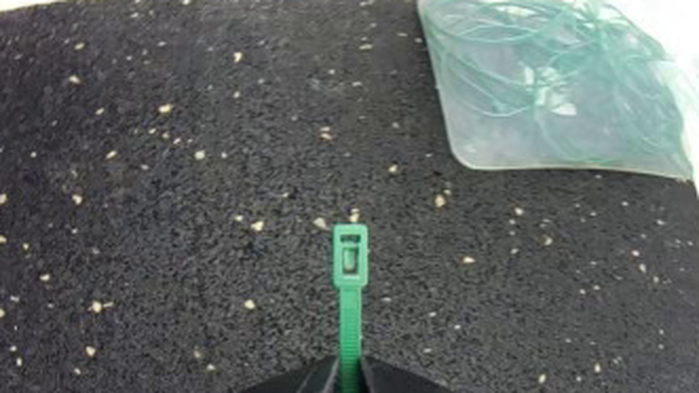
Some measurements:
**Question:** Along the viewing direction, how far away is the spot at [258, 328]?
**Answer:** Approx. 220 mm.

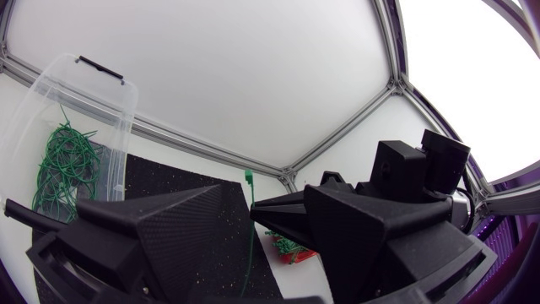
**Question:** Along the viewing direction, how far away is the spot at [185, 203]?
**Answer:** Approx. 64 mm.

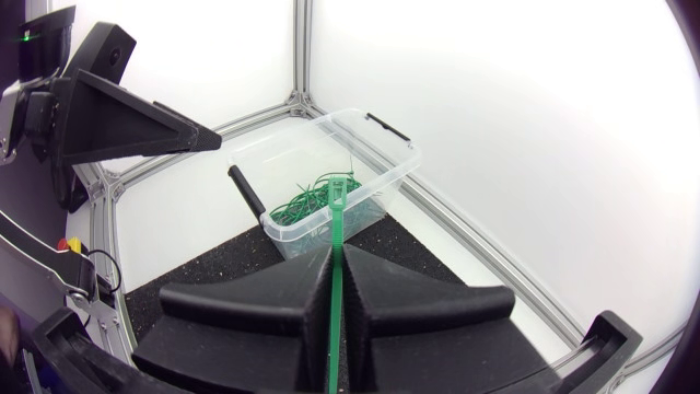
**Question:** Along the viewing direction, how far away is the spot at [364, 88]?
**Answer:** Approx. 605 mm.

